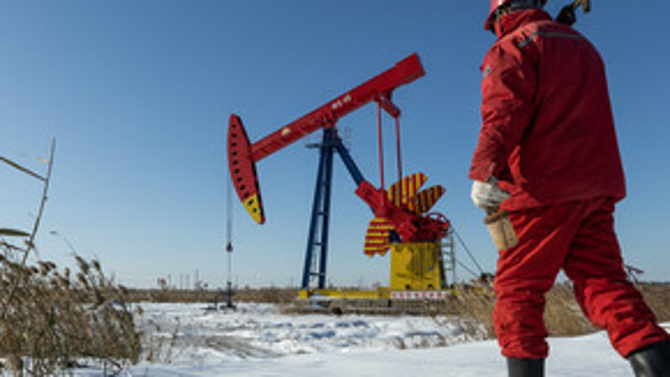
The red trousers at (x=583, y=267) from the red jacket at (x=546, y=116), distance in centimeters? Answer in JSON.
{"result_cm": 63}

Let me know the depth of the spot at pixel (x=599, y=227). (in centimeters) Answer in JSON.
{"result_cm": 245}

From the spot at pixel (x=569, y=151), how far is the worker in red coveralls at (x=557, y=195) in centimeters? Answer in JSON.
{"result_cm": 19}

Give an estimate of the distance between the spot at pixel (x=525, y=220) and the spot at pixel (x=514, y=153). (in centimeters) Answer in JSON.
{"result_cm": 29}

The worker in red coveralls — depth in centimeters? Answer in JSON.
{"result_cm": 240}

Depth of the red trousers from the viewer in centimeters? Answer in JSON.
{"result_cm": 246}

